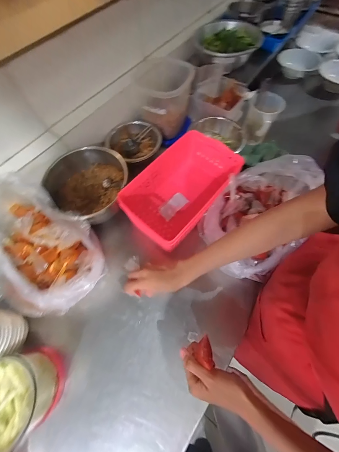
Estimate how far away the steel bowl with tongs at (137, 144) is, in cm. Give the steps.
Edge pixels: (104, 142), (161, 141)
True size ≈ 18.7 cm
Apparent size = √((161 - 104)² + (142 - 141)²) = 57 px
Focal length ≈ 200 px
Depth = focal length · true size / apparent size = 200 · 18.7 / 57 = 65.6 cm
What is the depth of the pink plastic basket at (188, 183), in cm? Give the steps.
Edge pixels: (219, 141), (138, 229)
True size ≈ 31.3 cm
Apparent size = √((219 - 138)² + (229 - 141)²) = 120 px
Depth = focal length · true size / apparent size = 200 · 31.3 / 120 = 52.2 cm
